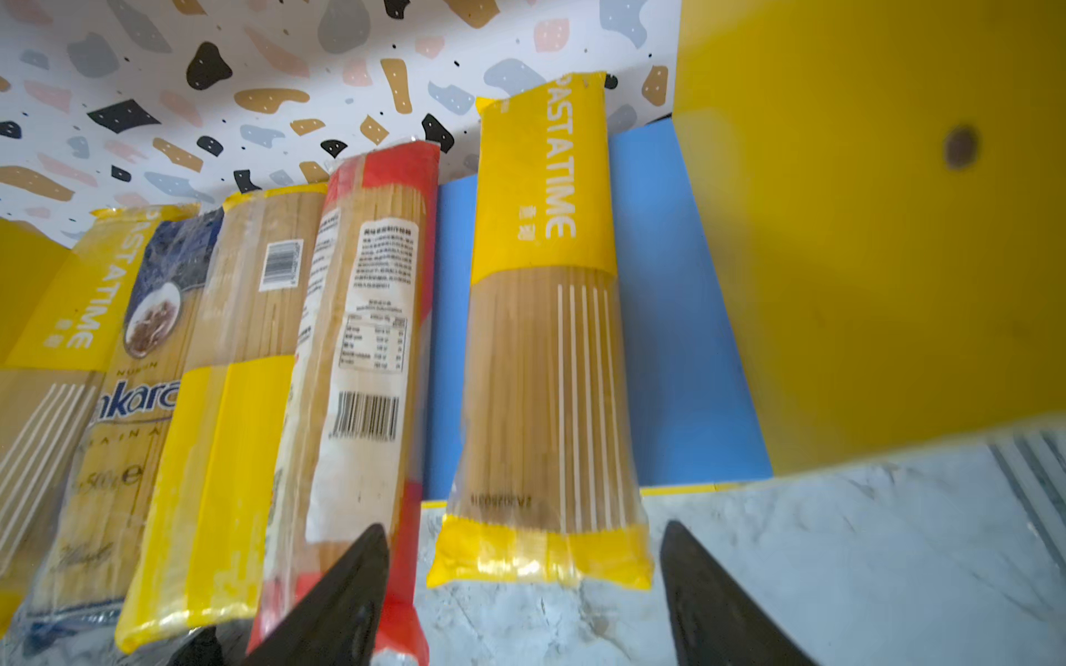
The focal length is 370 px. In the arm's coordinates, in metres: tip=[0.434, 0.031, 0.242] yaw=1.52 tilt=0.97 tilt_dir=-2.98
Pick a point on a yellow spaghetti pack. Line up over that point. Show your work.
Yellow spaghetti pack: at (546, 511)
Going straight down, the gripper lands at: (562, 540)
Gap right in the picture ≈ -0.005 m
Gap up in the picture ≈ 0.009 m
Picture right, in the arm's axes = (cos(yaw), sin(yaw)) = (cos(1.52), sin(1.52)) = (0.051, 0.999)
Picture up, in the arm's axes = (-sin(yaw), cos(yaw)) = (-0.999, 0.051)
Move = gap right · picture right + gap up · picture up = -0.005 · (0.051, 0.999) + 0.009 · (-0.999, 0.051) = (-0.009, -0.005) m
Goal = tip + move = (0.434, 0.031) + (-0.009, -0.005) = (0.425, 0.026) m
Distance to move = √((-0.009)² + (-0.005)²) = 0.010 m
Lined up already (within 0.02 m)? 0.010 < 0.02, so yes
